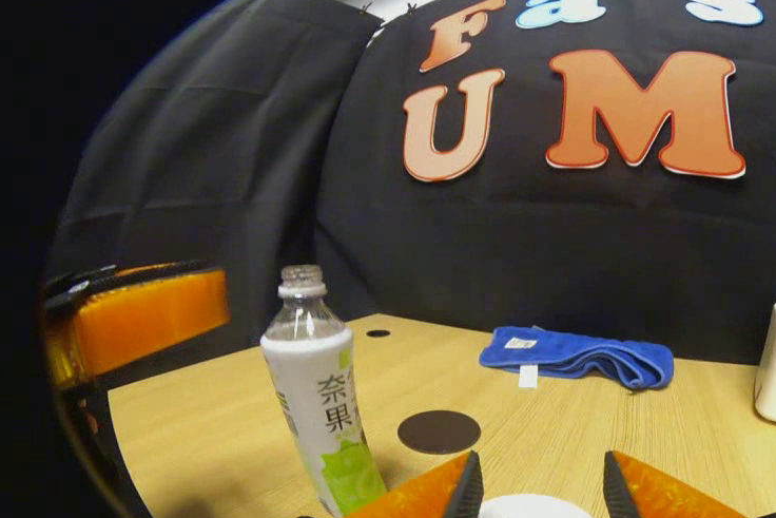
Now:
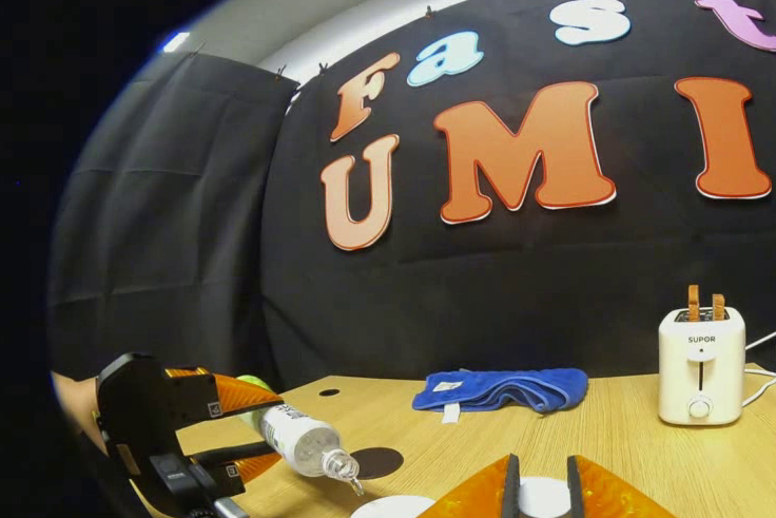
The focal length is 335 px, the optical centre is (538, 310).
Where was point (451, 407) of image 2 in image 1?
[528, 369]
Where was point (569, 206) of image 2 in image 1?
[694, 173]
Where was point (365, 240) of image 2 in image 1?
[448, 172]
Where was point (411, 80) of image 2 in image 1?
[521, 23]
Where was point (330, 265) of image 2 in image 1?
[400, 195]
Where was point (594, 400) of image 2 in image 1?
[682, 383]
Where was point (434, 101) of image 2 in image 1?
[549, 45]
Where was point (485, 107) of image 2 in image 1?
[611, 57]
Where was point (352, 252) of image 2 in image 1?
[430, 184]
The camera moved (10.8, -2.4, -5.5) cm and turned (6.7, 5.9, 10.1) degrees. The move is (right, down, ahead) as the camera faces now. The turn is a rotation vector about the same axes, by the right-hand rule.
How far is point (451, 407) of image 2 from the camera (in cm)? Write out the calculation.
Match in image 1: (528, 369)
Lens distortion: too large to triangulate
Depth ≈ 57.0 cm
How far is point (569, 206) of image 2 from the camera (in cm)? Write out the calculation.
Match in image 1: (694, 173)
Lens distortion: too large to triangulate
Depth ≈ 57.9 cm
